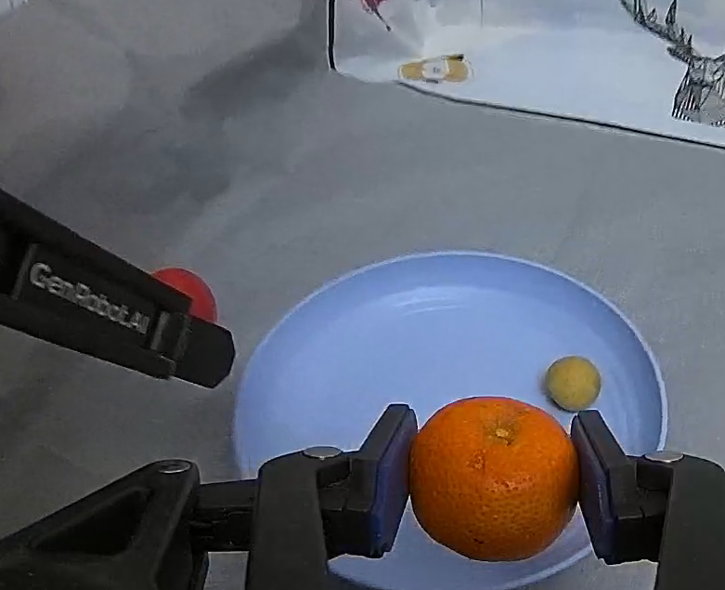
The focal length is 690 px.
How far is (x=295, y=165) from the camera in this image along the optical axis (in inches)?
20.06

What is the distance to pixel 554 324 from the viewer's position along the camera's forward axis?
1.131ft

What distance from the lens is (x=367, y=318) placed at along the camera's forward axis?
14.63 inches

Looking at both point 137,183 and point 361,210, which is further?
point 361,210

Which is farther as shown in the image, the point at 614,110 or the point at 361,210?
the point at 614,110

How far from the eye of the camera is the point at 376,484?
103mm

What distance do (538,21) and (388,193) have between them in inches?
10.95

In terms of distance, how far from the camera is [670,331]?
34.2cm

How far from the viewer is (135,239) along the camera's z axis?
0.424 meters

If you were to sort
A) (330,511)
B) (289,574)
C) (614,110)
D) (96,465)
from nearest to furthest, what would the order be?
1. (289,574)
2. (330,511)
3. (96,465)
4. (614,110)

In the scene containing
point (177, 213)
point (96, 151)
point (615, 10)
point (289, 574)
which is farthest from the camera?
point (615, 10)

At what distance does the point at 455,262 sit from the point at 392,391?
8.2 centimetres

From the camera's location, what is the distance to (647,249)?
391 millimetres

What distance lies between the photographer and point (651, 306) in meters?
0.358

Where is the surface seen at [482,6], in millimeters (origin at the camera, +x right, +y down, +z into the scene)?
(110, -282, 631)

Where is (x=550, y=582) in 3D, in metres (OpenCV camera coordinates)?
(0.072, 0.117, 0.256)

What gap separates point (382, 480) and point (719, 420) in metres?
0.252

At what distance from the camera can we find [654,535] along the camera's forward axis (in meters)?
0.088

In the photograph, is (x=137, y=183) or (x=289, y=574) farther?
(x=137, y=183)

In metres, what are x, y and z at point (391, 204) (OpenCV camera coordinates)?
(0.019, -0.060, 0.460)

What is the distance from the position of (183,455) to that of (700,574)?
0.988 ft

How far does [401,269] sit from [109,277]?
249 millimetres

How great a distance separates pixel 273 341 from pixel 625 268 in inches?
7.98
